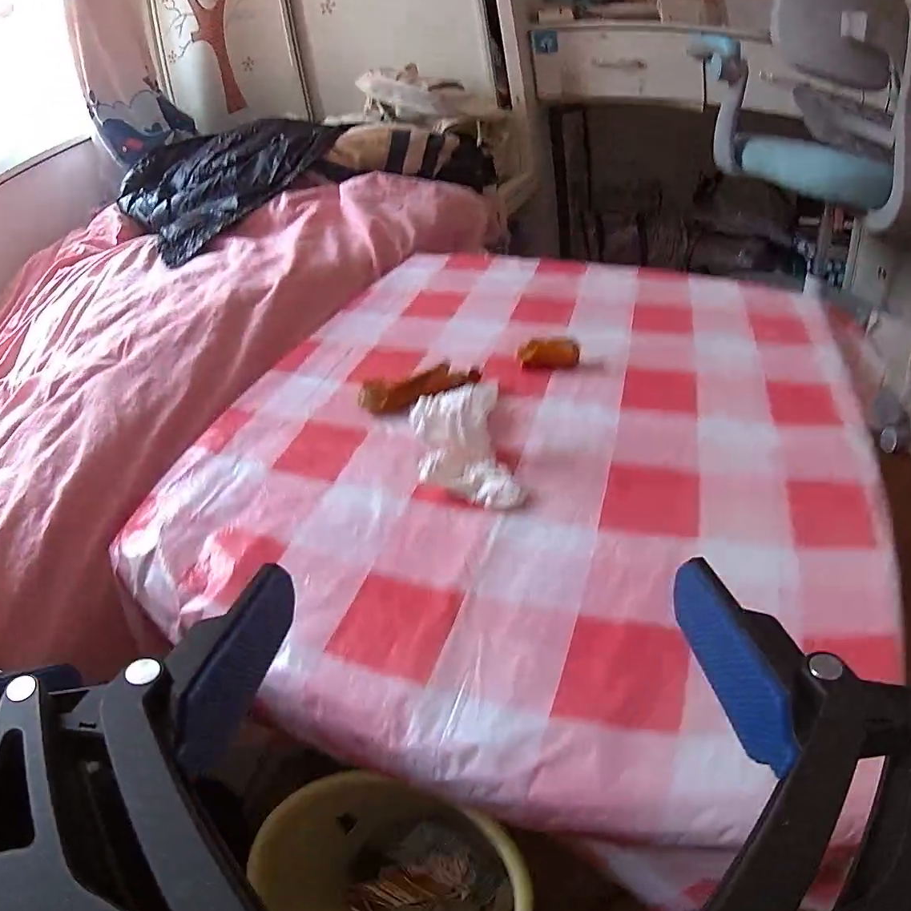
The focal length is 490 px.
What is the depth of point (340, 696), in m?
0.196
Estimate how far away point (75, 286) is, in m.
0.675
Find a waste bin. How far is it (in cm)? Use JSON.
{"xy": [392, 854], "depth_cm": 38.8}
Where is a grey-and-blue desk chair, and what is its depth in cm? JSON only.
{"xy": [836, 105], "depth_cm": 45.5}
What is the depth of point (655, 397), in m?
0.336
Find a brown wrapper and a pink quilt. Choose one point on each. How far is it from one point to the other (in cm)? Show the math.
Brown wrapper: pixel (416, 389), depth ≈ 35.2 cm
Pink quilt: pixel (83, 377), depth ≈ 37.9 cm
Offset in the image plane ≈ 36.1 cm
Depth offset = 37.9 - 35.2 = 2.7 cm
Straight-line distance = √(offset in the image plane² + depth offset²) = √(36.1² + 2.7²) = 36.2 cm
